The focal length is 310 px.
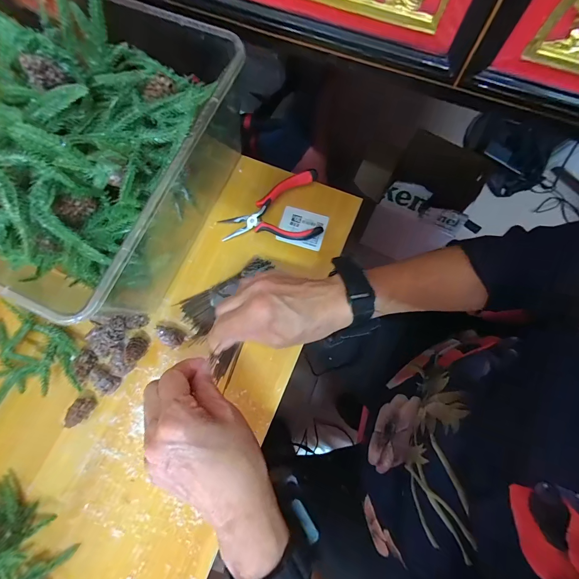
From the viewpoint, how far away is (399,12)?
0.761ft

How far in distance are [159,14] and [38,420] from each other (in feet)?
1.799

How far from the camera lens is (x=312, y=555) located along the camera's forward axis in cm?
39.6

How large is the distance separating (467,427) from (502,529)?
0.071m

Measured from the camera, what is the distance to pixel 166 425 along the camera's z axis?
0.209 metres

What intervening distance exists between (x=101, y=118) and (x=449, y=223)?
614 millimetres

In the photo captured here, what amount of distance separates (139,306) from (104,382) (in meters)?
0.094

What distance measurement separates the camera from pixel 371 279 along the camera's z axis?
29.0cm

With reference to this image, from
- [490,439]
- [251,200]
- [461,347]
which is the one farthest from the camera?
[251,200]

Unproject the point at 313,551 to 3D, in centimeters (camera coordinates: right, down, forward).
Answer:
(3.1, 34.0, 39.6)

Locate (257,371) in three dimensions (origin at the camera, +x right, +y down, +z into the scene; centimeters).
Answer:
(-3.8, 9.9, 36.5)

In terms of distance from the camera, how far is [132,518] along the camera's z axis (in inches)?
12.96

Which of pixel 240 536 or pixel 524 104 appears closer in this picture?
pixel 240 536

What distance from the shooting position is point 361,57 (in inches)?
10.81

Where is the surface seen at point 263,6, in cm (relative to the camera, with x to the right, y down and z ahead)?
(-2.3, -25.1, 27.1)

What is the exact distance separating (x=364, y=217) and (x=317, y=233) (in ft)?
1.725

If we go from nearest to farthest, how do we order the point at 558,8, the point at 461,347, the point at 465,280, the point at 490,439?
1. the point at 558,8
2. the point at 490,439
3. the point at 465,280
4. the point at 461,347

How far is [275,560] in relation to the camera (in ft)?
0.629

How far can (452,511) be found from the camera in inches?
9.99

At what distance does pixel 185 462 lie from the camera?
0.677ft

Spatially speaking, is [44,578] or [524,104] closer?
[524,104]

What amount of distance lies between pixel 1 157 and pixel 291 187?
282 millimetres

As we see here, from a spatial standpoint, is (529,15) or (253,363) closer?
(529,15)
